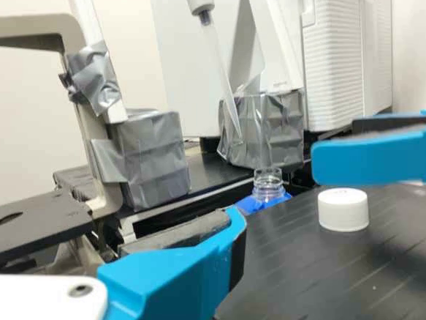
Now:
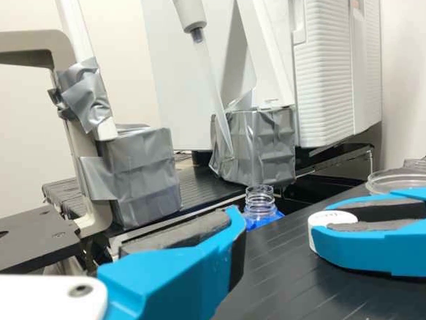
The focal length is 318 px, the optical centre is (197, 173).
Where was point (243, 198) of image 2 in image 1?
[251, 182]
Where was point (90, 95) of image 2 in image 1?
[100, 78]
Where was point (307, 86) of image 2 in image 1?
[317, 69]
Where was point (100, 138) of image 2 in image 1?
[110, 121]
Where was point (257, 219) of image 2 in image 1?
[265, 200]
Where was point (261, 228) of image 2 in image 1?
[270, 208]
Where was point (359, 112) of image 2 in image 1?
[369, 96]
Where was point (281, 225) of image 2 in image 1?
[290, 206]
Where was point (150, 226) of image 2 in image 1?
[160, 208]
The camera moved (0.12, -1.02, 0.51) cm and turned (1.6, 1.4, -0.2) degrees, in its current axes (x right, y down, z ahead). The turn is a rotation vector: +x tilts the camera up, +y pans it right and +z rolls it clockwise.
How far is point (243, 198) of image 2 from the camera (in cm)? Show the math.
In image 1: (251, 182)
Lens distortion: small
Without the rotation = (251, 182) rotated by (-1.6, -1.4, 0.2) degrees = (243, 191)
Disparity in y = 191 - 198 = -7 px, too small to triangulate
Depth by eye ≈ 48.6 cm
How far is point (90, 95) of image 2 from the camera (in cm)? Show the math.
In image 1: (100, 78)
Lens distortion: small
Without the rotation = (100, 78) rotated by (-1.6, -1.4, 0.2) degrees = (93, 87)
Disparity in y = 87 - 95 = -8 px, too small to triangulate
Depth by eye ≈ 33.5 cm
